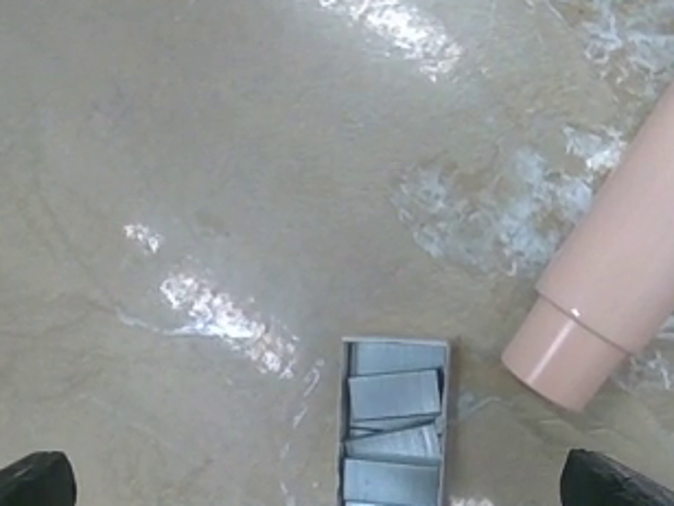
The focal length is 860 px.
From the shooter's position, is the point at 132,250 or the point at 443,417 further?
the point at 132,250

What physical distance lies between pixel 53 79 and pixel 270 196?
0.081 m

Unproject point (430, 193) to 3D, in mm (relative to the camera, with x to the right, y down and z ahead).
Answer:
(26, -16, 246)

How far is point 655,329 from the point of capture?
210mm

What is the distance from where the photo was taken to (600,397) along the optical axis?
23.3cm

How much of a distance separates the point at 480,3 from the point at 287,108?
0.198 feet

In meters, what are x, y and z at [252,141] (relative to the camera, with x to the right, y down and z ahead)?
(-0.025, -0.032, 0.259)

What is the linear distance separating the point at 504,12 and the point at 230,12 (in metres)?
0.079

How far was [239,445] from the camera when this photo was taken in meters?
0.257

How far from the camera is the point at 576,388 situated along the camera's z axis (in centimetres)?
21.1

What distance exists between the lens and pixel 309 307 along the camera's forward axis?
0.253 meters

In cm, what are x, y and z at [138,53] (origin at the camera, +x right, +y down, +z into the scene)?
(-6.0, -6.0, 26.9)

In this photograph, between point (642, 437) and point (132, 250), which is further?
point (132, 250)

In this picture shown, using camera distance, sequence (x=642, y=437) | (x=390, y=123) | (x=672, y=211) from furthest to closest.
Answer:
(x=390, y=123)
(x=642, y=437)
(x=672, y=211)

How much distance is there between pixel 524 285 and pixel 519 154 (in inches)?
1.40

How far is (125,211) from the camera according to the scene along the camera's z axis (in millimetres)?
269

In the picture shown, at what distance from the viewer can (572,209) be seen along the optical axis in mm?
237

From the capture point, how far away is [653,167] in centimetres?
20.7

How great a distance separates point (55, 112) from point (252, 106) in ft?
0.214

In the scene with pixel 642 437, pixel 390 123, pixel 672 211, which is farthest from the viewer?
pixel 390 123

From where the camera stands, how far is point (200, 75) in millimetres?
264

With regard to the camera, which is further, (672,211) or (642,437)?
(642,437)

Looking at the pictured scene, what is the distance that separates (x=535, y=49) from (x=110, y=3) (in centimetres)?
12.8
